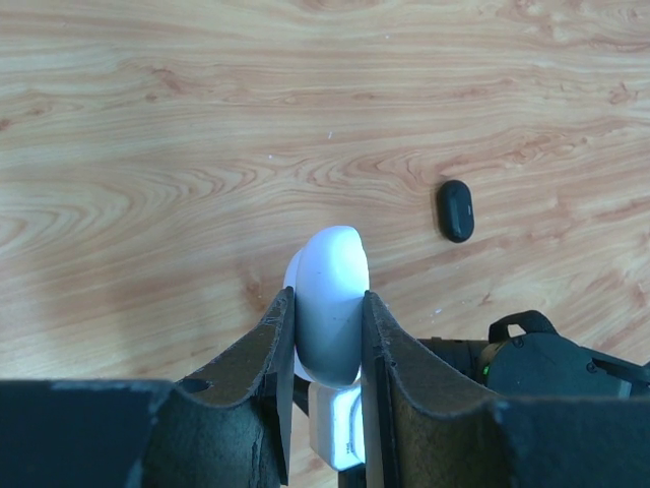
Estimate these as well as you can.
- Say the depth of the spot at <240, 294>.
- About 36.7 cm
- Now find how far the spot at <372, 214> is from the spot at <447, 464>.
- About 39.0 cm
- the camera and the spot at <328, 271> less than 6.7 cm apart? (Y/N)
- N
